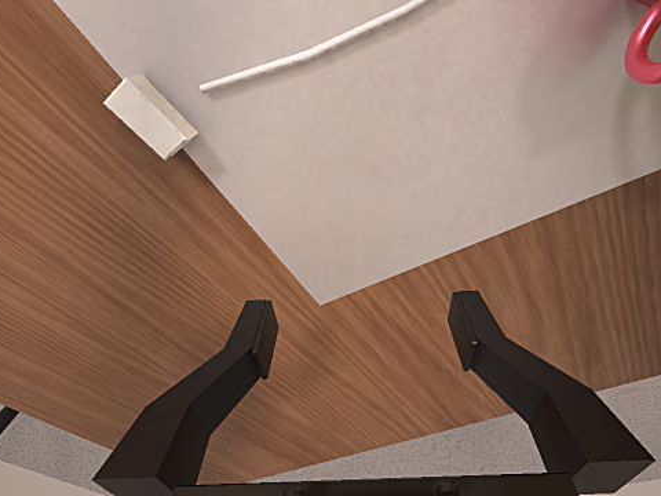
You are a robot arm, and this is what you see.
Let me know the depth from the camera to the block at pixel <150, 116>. Approximately 0.212 meters.
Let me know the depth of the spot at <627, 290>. Approximately 0.290 meters.
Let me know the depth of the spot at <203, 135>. Approximately 0.237 meters.
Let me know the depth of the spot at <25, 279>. Approximately 0.337 meters.
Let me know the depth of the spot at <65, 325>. Approximately 0.377 meters.
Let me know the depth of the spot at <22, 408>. Approximately 0.496 meters.
